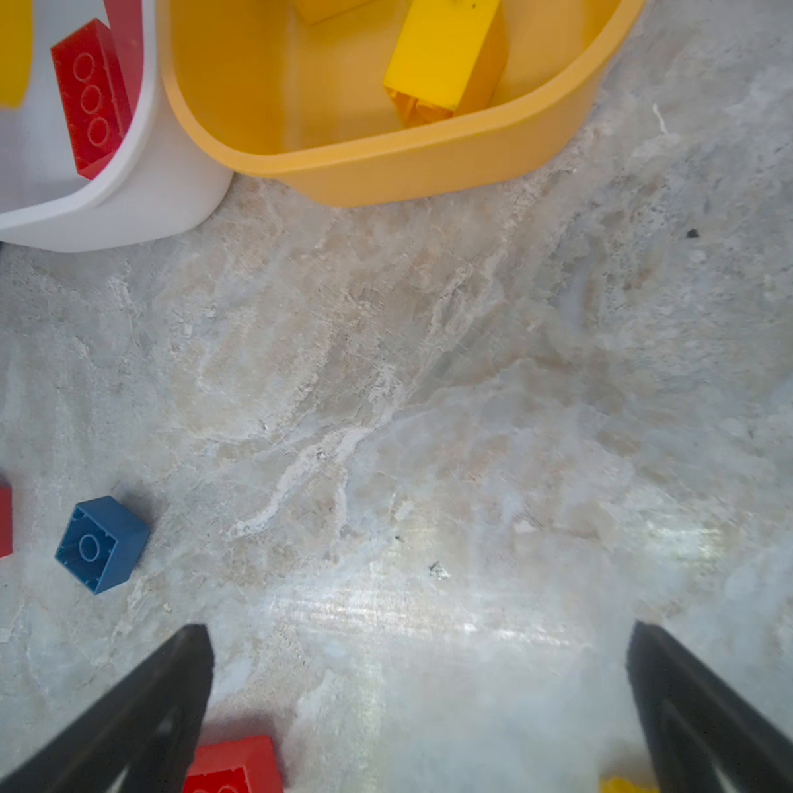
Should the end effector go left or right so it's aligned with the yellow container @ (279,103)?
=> left
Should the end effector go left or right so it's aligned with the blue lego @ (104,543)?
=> left
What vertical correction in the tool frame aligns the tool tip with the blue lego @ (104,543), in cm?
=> down by 7.7
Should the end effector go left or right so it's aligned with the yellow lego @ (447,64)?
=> right
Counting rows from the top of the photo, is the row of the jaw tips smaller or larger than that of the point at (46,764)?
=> smaller
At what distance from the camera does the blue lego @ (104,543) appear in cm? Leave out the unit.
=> 22.6
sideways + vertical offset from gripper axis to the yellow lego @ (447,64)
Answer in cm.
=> right by 1.1, then up by 11.5
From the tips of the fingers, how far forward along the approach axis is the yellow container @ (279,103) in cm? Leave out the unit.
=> 18.2
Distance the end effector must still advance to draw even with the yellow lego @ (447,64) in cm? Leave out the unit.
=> 13.3
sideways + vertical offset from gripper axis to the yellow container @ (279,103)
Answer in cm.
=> left by 6.4, then up by 10.8
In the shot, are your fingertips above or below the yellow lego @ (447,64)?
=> below
